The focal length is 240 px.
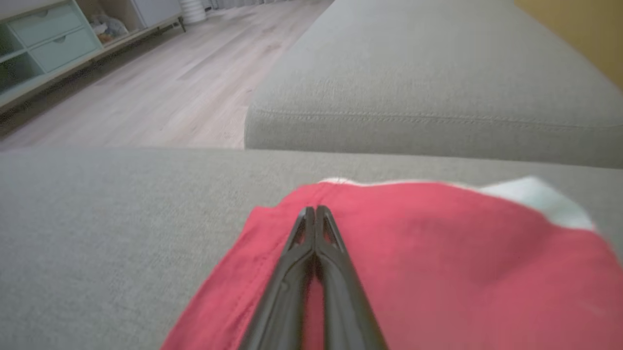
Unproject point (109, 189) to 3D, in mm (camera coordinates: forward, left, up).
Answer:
(207, 178, 4)

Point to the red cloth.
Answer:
[462, 252]

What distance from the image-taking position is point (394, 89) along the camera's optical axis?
0.323m

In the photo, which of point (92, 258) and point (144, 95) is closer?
point (92, 258)

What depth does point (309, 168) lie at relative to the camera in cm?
20.0

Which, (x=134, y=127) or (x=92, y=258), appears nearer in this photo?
(x=92, y=258)

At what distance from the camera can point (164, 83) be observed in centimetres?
142.0

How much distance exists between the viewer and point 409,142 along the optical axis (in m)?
0.320

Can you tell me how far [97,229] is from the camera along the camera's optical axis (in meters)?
0.172

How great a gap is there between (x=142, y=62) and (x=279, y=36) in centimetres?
107.6

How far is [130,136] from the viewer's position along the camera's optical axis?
1.043 m

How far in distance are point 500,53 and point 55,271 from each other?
0.549 meters

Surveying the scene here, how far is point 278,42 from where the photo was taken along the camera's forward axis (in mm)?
1678

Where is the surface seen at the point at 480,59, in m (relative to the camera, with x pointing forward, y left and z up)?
(0.331, -0.239, 0.192)

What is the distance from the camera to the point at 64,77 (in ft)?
5.804

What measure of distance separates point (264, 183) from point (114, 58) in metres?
2.750

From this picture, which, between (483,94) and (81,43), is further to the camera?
(81,43)

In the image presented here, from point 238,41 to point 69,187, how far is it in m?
2.032
